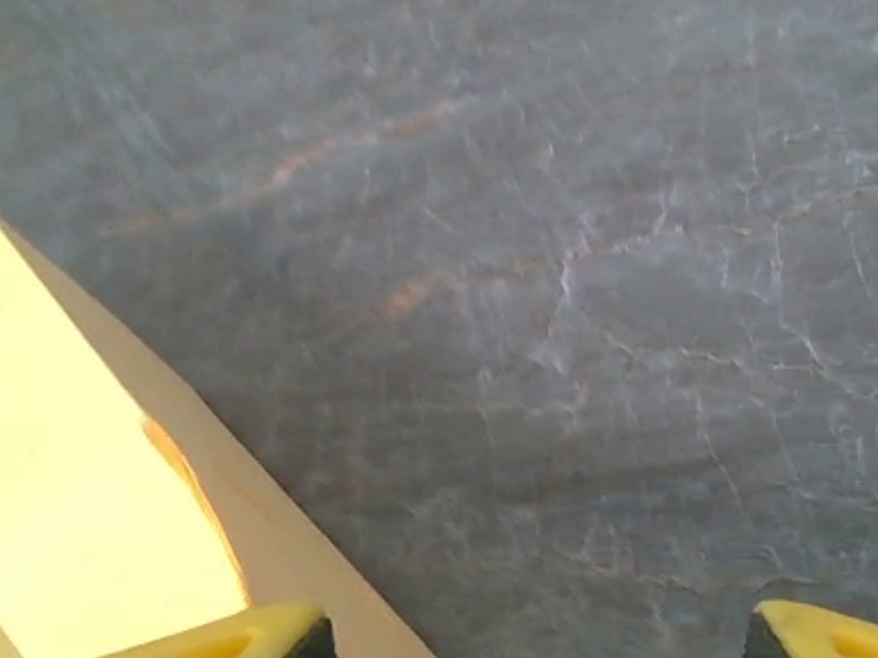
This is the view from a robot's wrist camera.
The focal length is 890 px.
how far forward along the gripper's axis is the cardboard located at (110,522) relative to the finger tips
4.9 cm
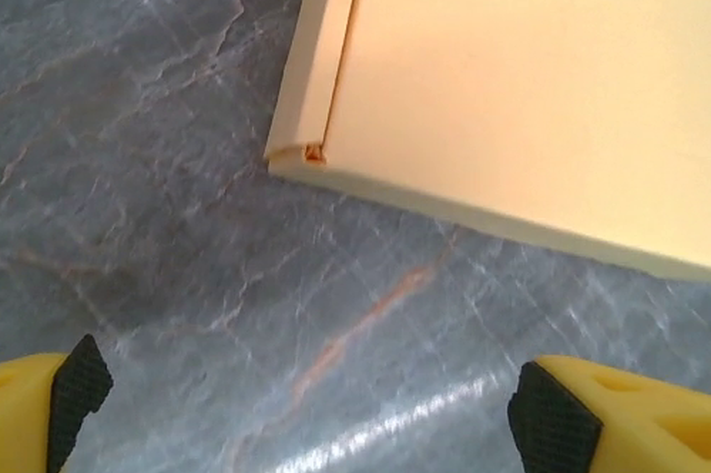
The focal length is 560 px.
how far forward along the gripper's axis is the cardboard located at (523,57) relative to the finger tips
6.3 cm
